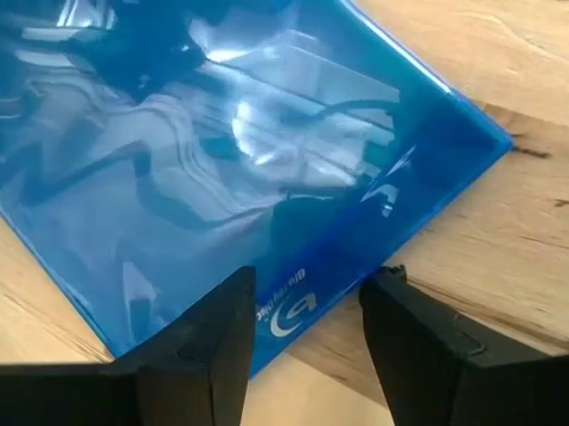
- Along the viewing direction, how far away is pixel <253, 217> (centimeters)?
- 10.3 centimeters.
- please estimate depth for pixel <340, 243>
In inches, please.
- 3.8 inches.
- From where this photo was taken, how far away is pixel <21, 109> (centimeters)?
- 12.8 centimeters.
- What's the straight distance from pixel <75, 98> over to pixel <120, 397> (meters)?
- 0.112 meters.
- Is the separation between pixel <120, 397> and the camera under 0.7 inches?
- Nope.
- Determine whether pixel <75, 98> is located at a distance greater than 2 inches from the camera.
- Yep.
